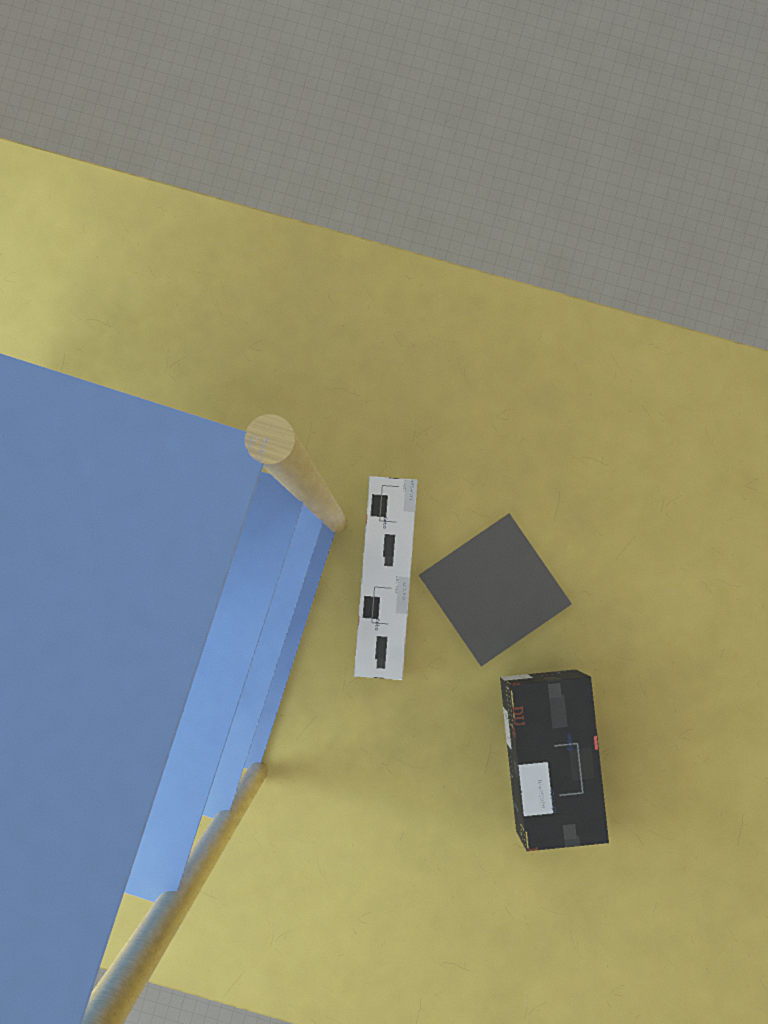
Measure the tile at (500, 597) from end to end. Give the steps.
True span ≈ 10.3 cm
Edge pixels: (464, 544), (526, 635)
Apparent span = √((526 - 464)² + (635 - 544)²) = 110 px
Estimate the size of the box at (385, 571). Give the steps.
True span ≈ 18.1 cm
Edge pixels: (378, 677), (393, 478)
Apparent span = √((393 - 378)² + (677 - 478)²) = 200 px
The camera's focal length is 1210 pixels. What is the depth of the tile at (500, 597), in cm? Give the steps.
Distance = focal length × true span / apparent span = 1210 × 10.3 / 110 = 113.3 cm
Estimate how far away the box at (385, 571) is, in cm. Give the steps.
Distance = focal length × true span / apparent span = 1210 × 18.1 / 200 = 109.5 cm
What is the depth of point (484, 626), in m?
1.134
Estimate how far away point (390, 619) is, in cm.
110.2
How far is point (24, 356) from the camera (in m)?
1.151
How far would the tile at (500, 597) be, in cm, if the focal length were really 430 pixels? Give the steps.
Distance = focal length × true span / apparent span = 430 × 10.3 / 110 = 40.3 cm
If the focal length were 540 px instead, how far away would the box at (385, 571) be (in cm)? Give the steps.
Distance = focal length × true span / apparent span = 540 × 18.1 / 200 = 48.9 cm
